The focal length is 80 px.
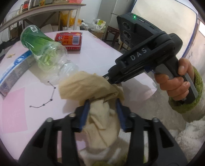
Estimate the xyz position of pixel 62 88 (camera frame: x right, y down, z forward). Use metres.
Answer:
(-0.051, 0.009, 0.089)

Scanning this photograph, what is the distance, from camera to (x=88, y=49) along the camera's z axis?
0.889ft

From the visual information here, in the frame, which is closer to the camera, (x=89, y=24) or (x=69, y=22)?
(x=69, y=22)

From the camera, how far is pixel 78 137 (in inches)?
3.50

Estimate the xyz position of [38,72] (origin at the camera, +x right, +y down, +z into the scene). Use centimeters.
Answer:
(-15.7, -2.2, 14.5)

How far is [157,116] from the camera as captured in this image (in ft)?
2.189

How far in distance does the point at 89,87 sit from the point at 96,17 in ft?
7.781

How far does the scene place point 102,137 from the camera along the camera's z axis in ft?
0.278

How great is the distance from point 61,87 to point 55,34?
0.461 metres

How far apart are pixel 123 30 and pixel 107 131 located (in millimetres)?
179

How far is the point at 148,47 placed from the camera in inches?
2.78

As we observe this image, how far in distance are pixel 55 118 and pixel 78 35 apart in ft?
0.743

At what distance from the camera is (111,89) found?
0.111m

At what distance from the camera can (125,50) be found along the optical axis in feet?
5.352

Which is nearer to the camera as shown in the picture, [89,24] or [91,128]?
[91,128]

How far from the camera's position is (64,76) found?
12.7 cm

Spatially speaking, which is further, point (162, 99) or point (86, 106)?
point (162, 99)
